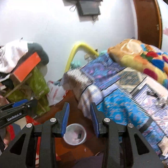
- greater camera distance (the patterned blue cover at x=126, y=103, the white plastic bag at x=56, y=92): white plastic bag
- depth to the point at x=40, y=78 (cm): 65
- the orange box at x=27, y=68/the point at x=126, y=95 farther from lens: orange box at x=27, y=68
